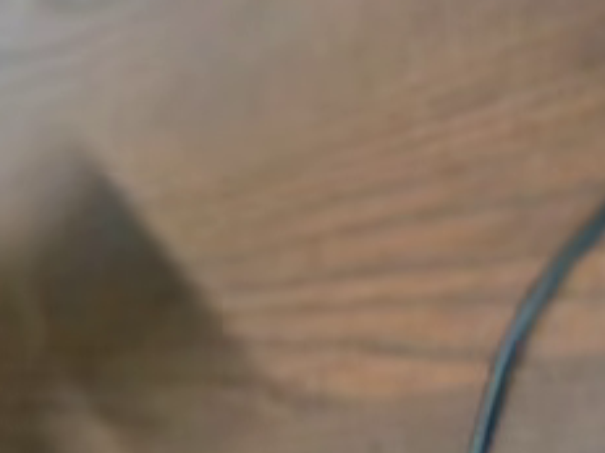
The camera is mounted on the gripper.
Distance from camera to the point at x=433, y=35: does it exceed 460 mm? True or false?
False

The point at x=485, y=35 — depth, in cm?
28.5

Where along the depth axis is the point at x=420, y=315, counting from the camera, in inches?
11.0

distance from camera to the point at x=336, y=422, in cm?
29.2

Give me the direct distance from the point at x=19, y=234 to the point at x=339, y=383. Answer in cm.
23.2

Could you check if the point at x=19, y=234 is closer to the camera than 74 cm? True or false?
True

